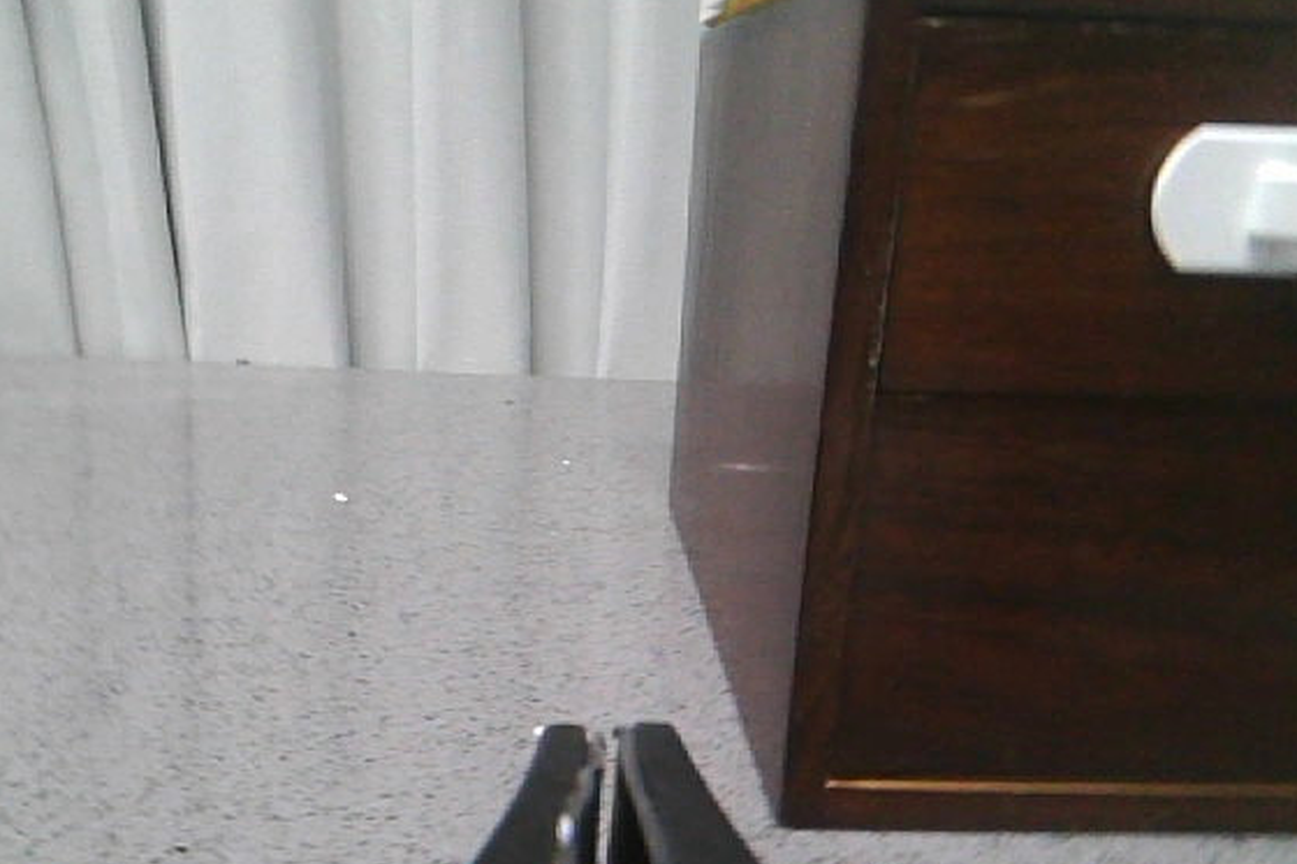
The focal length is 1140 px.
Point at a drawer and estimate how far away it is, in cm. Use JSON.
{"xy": [1031, 286], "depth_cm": 25.9}
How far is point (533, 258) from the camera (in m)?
0.75
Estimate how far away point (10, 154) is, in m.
0.71
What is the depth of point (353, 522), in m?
0.50
